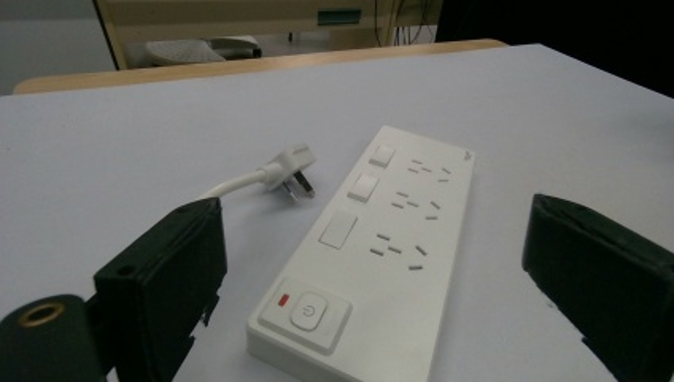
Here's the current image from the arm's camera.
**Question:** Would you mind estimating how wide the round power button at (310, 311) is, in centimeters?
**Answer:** 1.3cm

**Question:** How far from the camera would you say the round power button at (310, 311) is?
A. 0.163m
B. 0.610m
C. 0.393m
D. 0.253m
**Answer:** A

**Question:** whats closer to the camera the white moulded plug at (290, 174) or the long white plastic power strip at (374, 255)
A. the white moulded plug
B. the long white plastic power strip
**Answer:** B

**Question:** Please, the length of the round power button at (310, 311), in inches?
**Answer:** 0.7in

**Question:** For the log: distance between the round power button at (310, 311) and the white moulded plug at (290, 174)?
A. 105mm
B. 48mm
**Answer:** A

